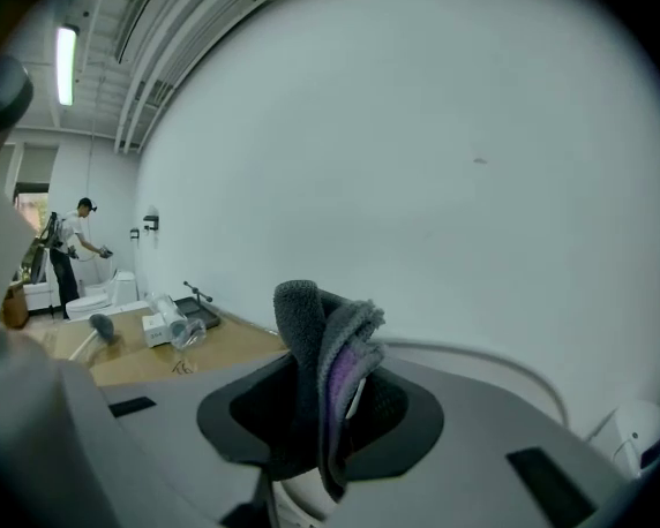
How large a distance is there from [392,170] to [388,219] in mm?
95

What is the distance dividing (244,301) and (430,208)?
20.49 inches

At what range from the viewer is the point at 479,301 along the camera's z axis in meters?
0.244

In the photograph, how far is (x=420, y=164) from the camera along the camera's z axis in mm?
271

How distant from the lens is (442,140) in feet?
0.817

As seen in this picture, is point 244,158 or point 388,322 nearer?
point 388,322

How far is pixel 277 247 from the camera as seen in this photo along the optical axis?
1.342 ft

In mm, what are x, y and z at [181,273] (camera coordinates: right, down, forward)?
(-705, 44, 674)

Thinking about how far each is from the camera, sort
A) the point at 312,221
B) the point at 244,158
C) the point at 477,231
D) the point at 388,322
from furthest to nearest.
the point at 244,158, the point at 312,221, the point at 388,322, the point at 477,231

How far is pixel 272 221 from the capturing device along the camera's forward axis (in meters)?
0.411

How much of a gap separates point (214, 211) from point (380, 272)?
1.885ft

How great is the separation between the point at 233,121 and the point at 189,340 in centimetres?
73.6

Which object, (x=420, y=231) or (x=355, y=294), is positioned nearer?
(x=420, y=231)

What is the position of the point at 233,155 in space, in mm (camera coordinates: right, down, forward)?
(-317, -364, 478)

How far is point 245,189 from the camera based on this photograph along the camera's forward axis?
1.480 ft

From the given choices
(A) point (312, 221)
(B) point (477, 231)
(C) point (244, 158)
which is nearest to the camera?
(B) point (477, 231)

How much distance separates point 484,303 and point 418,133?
33.2cm

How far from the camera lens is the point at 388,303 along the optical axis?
0.312 meters

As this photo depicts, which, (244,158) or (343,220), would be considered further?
(244,158)

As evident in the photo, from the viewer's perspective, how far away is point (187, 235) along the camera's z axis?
0.631m

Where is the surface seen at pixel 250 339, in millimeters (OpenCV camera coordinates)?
(-199, 190, 392)

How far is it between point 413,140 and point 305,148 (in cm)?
23.8

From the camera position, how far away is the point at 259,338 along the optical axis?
400mm
